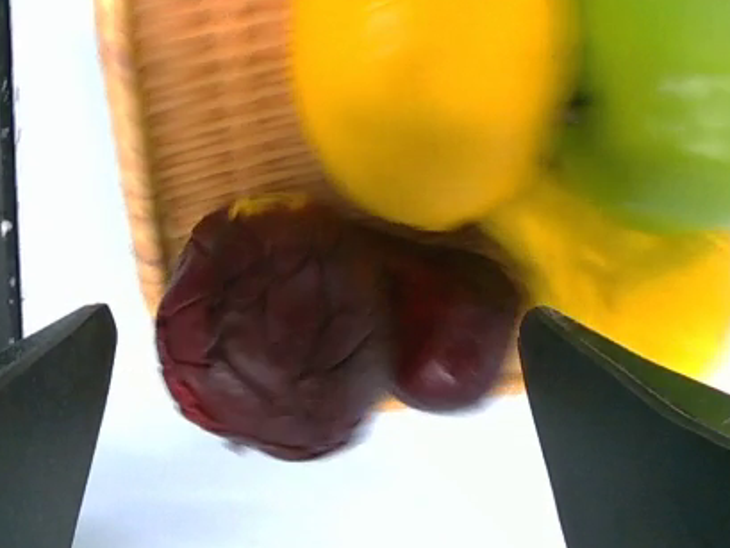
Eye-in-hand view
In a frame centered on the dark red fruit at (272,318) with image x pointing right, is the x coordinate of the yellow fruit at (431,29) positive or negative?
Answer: positive
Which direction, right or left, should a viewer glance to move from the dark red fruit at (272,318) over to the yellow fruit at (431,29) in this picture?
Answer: right
